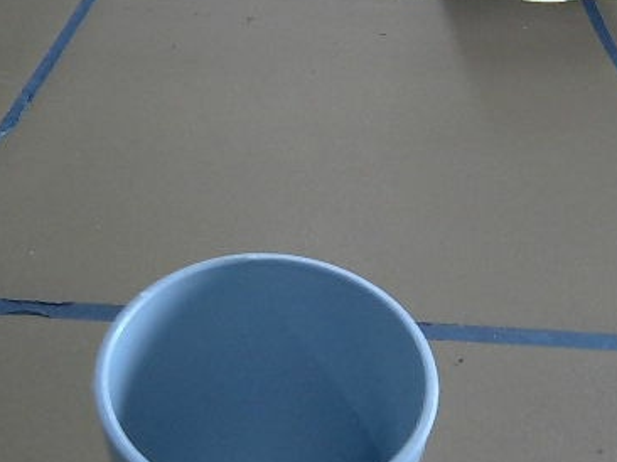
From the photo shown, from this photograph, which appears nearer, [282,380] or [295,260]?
[295,260]

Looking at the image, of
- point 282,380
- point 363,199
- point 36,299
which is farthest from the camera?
point 363,199

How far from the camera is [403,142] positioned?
0.468m

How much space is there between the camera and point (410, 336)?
7.48 inches

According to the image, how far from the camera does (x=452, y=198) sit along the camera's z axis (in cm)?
42.4

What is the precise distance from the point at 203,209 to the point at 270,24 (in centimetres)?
23.8

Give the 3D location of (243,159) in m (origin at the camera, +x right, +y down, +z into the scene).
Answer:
(-0.036, -0.040, 0.441)

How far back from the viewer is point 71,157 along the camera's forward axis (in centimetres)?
43.1

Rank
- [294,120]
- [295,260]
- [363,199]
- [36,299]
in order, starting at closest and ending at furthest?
[295,260], [36,299], [363,199], [294,120]

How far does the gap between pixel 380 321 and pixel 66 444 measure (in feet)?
0.472

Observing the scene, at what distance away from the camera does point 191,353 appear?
213 mm

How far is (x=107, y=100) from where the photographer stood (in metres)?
0.484

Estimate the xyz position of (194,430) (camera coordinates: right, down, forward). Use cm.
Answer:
(-3.4, 5.9, 22.9)

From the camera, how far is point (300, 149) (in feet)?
1.486

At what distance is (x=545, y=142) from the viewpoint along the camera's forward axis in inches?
18.85

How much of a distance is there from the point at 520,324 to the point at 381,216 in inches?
3.78

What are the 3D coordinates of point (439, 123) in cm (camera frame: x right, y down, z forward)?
(8.1, -6.7, 48.7)

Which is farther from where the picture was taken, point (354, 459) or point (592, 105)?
point (592, 105)

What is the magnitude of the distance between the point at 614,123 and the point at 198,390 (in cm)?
38.0

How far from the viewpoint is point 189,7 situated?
23.68 inches

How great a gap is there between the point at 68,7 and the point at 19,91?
130 millimetres

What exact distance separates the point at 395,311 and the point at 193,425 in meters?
0.074

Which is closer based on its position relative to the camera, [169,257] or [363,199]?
[169,257]
